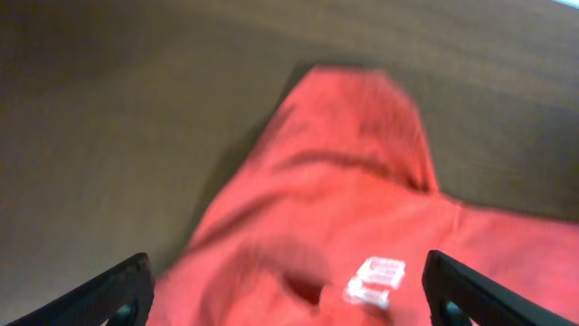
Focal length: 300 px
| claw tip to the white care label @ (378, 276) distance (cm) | 21.3 |
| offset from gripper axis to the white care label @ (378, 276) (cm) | 8.3 right, 14.5 down |
